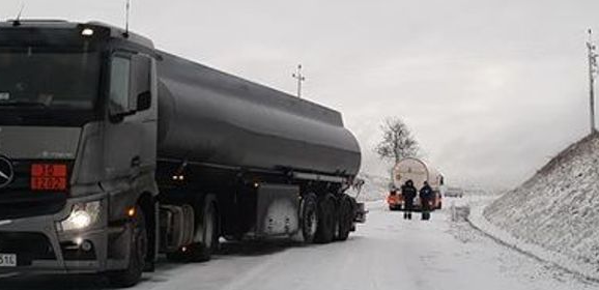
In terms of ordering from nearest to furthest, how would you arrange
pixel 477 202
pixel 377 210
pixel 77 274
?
pixel 77 274 → pixel 377 210 → pixel 477 202

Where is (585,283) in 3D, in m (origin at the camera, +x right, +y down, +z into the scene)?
(4.23, 2.06, 11.87)

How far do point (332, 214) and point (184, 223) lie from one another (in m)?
8.54

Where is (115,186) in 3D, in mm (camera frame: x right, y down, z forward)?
(-2345, 538, 10849)

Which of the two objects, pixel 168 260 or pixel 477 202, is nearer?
pixel 168 260

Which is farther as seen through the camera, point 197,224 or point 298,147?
point 298,147

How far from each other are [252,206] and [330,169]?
5601 millimetres

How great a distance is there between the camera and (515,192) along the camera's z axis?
43172 mm

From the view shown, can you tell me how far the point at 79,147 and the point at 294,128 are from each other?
9.41 m

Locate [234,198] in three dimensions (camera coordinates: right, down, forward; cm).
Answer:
(-126, 105, 1642)

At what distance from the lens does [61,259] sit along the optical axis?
10223 mm

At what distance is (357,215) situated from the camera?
2483cm

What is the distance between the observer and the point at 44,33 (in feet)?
35.1

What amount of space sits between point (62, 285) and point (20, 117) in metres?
2.69

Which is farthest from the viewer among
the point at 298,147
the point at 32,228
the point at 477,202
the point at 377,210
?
the point at 477,202

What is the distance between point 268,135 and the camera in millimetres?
17408

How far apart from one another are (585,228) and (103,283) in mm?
11059

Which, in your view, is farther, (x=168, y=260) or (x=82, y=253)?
(x=168, y=260)

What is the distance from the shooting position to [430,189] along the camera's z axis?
4058 centimetres

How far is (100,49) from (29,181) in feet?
6.18

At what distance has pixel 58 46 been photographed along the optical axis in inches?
420

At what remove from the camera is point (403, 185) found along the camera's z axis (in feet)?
150

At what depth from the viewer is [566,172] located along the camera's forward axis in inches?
1178
